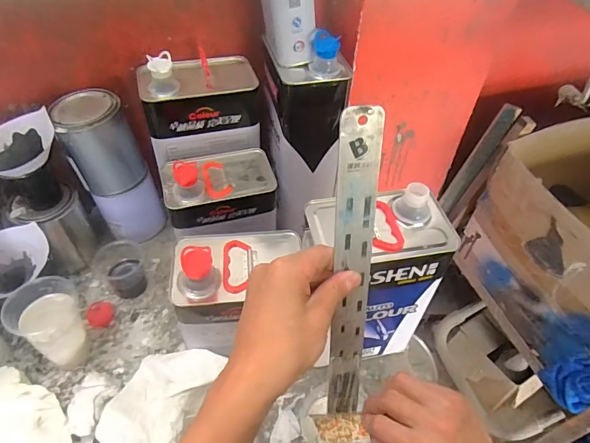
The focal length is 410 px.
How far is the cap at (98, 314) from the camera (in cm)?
66.4
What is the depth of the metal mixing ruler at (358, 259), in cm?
35.1
